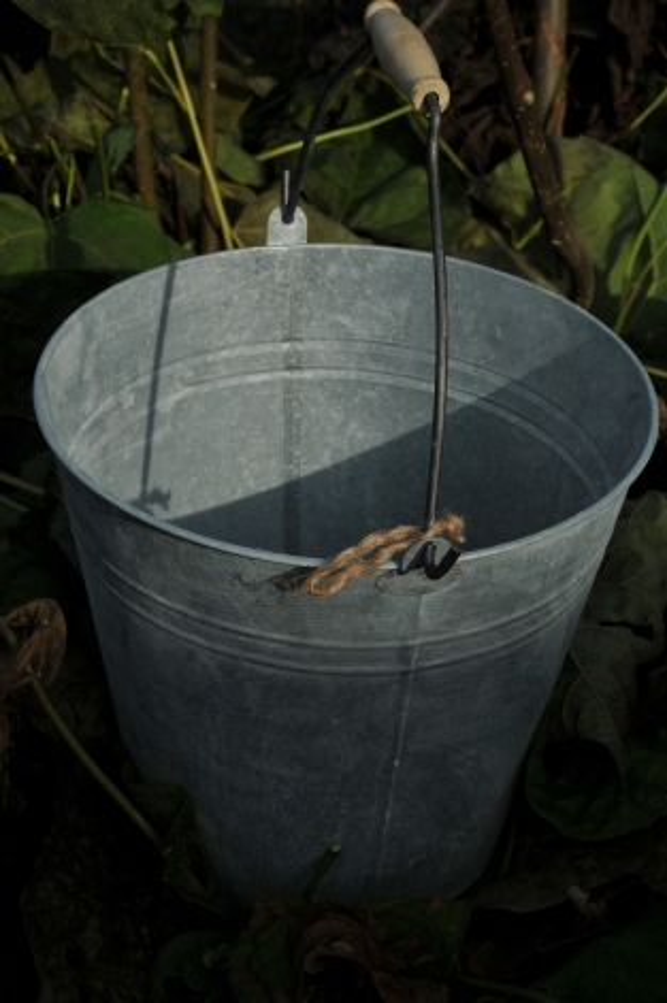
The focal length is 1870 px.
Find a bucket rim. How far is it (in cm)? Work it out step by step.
Pixel: (310, 558)
Edge pixels: (37, 409), (655, 414)
Span in the image = √((655 − 37)² + (414 − 409)²) = 618 px
True span ≈ 26.3 cm
Depth = focal length × true span ÷ span in the image = 1870 × 26.3 ÷ 618 = 79.6 cm
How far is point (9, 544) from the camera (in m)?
1.045
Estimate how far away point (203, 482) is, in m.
1.059
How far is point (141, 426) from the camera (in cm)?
100.9
